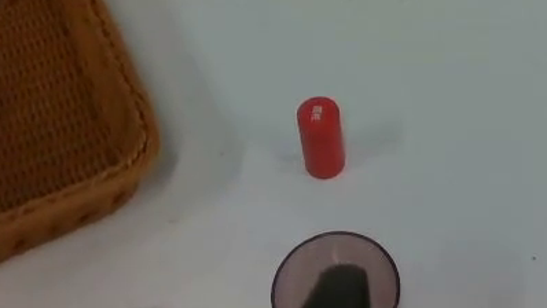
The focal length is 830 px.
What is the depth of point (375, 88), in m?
0.67
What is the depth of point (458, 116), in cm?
64.6
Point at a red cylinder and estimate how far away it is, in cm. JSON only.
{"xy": [320, 129], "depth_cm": 56.5}
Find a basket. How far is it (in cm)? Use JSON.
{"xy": [61, 142], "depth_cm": 62.6}
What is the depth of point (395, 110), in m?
0.65
